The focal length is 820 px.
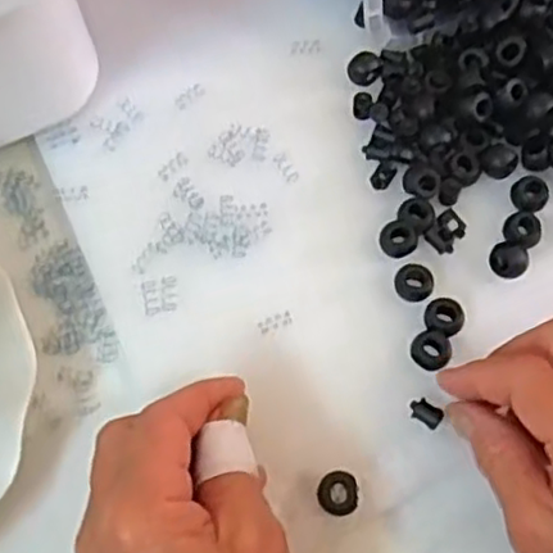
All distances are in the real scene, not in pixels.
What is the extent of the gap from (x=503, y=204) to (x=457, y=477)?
5.18 inches

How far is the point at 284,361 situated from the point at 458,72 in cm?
17.2

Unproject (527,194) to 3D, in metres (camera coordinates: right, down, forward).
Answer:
(0.122, -0.040, 0.390)

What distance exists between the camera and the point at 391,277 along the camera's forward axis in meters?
0.38

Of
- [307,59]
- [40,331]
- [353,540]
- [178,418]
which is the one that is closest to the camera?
[178,418]

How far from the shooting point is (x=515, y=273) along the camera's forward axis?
372 millimetres

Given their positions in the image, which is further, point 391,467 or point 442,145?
point 442,145

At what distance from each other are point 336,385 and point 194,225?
10.5 centimetres

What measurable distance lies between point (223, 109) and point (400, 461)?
0.20m

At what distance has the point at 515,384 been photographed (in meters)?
0.30

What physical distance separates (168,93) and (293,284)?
0.13 meters

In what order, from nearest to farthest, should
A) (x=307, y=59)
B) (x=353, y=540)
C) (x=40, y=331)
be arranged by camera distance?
(x=353, y=540) → (x=40, y=331) → (x=307, y=59)

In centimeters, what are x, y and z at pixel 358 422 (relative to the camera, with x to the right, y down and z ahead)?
(3.6, 6.4, 35.8)

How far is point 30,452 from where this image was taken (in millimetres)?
372

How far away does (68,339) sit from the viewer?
389mm

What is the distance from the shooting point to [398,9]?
41.6cm

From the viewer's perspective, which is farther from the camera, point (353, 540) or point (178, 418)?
point (353, 540)

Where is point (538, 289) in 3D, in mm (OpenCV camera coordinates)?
(122, 6, 376)

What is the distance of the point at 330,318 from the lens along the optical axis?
0.38 metres

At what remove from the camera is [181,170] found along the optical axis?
410 millimetres

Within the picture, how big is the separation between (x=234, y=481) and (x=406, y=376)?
96mm

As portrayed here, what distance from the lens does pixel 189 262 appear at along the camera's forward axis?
1.277 feet
